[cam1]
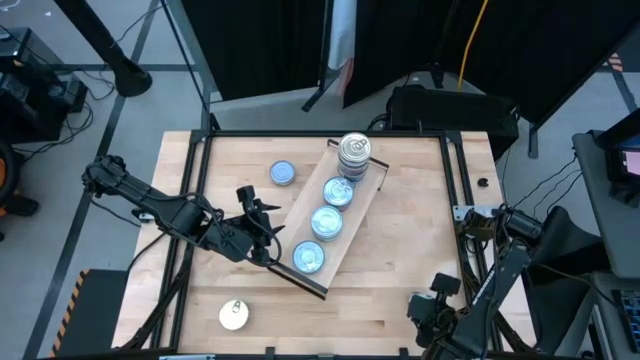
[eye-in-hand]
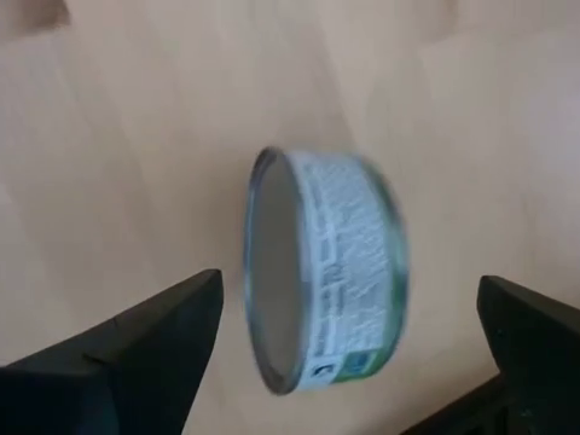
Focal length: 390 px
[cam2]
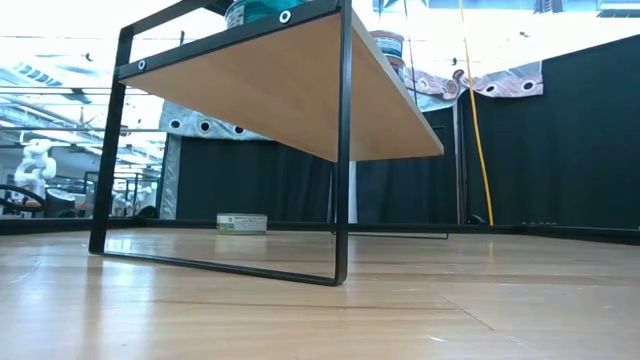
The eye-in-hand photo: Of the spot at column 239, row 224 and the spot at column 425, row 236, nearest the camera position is the spot at column 239, row 224.
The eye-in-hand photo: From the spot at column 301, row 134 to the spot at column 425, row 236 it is 9.3 centimetres.
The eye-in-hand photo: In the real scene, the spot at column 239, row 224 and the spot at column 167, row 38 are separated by 8.3 centimetres, point to point.
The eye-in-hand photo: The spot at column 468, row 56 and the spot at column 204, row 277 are 18.6 centimetres apart.
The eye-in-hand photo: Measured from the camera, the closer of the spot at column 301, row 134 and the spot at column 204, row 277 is the spot at column 204, row 277.
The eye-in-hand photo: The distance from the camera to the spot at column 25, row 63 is 15.0 centimetres.
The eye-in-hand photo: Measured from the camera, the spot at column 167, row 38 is 16.1 centimetres away.
